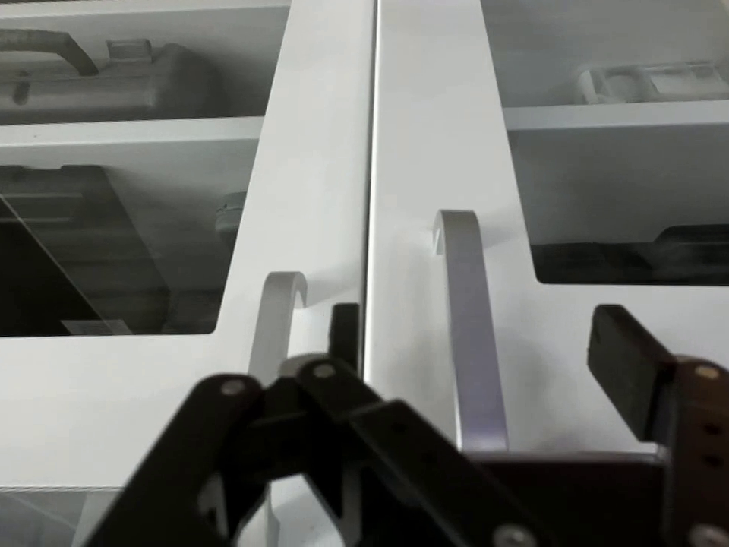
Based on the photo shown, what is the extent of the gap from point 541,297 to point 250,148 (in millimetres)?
280

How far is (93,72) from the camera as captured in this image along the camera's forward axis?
0.55 meters

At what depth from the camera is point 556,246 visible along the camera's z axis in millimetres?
483

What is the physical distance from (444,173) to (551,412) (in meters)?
0.12

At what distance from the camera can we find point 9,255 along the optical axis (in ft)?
1.54

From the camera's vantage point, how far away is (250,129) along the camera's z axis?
0.42 metres

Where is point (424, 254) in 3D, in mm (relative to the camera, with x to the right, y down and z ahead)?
(24, -7, 222)

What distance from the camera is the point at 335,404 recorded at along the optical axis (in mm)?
107

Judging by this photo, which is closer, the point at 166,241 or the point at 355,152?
the point at 355,152

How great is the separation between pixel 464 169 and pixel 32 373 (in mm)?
195

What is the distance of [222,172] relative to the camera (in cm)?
43.6

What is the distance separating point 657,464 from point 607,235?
1.348ft

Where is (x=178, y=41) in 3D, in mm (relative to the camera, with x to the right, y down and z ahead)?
(-187, -234, 567)

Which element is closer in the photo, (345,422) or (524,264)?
(345,422)

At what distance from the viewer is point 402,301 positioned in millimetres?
209

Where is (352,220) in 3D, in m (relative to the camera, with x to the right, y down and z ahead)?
(-0.005, -0.024, 0.254)

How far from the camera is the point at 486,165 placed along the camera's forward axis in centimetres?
25.0

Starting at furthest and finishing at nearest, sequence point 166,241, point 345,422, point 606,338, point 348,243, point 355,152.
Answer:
point 166,241 → point 355,152 → point 348,243 → point 606,338 → point 345,422

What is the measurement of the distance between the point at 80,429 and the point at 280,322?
0.08 meters

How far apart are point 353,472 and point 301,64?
29.7cm

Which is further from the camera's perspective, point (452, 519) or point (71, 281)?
point (71, 281)

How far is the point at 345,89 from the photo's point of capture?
0.32 m

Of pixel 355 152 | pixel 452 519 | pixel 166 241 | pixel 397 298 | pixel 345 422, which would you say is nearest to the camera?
pixel 452 519
